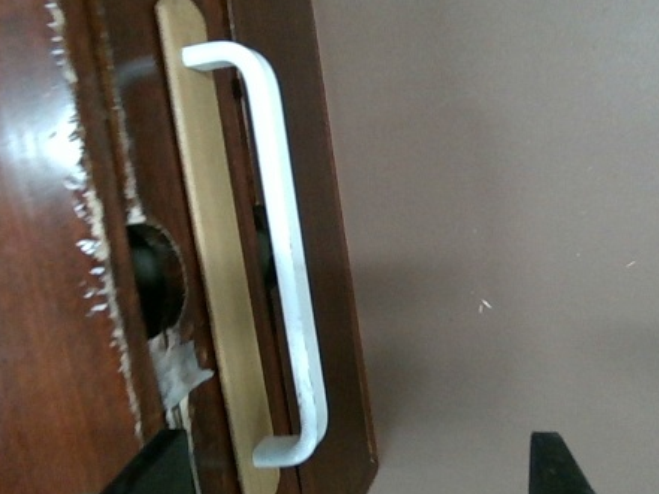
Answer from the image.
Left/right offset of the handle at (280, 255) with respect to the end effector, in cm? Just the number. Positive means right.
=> -3.5
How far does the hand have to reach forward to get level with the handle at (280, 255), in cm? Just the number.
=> 6.6
